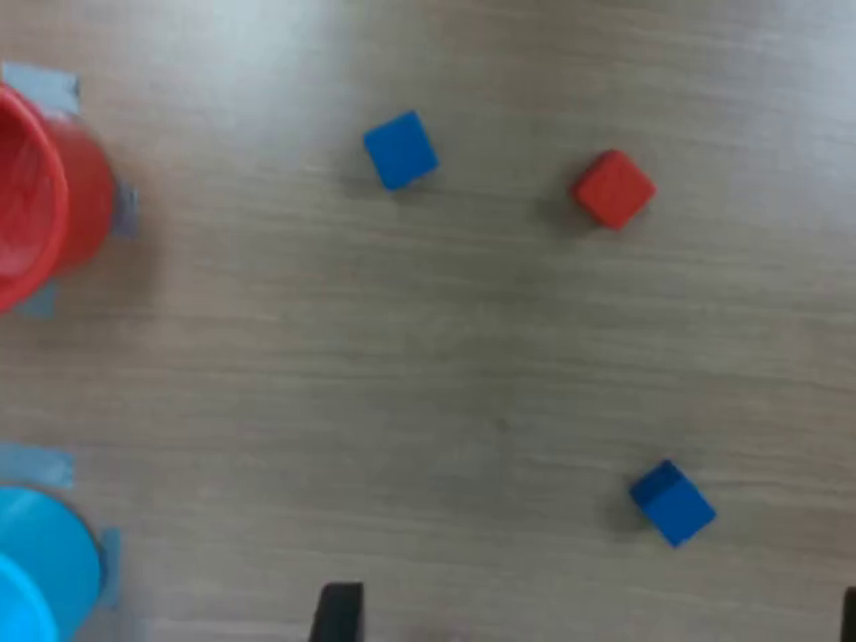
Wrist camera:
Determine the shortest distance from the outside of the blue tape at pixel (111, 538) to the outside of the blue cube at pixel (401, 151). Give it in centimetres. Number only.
21.2
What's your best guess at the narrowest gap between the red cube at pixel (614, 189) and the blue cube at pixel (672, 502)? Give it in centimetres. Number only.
11.7
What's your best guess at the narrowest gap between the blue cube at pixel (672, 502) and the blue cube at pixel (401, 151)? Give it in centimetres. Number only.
17.8
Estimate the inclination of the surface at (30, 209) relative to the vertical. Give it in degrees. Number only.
88
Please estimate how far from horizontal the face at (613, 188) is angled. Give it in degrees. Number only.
2
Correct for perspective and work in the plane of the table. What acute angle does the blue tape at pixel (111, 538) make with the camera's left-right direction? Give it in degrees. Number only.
86
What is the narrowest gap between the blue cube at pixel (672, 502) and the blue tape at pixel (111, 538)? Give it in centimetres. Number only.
24.7
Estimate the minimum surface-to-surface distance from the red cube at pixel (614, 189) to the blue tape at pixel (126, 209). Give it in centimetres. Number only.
19.3
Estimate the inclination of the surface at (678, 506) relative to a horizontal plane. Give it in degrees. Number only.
1
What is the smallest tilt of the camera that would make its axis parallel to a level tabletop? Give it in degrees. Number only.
80
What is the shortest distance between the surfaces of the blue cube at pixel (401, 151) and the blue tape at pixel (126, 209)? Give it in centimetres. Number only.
10.8
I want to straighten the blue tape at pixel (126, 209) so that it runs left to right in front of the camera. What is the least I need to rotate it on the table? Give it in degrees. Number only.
87
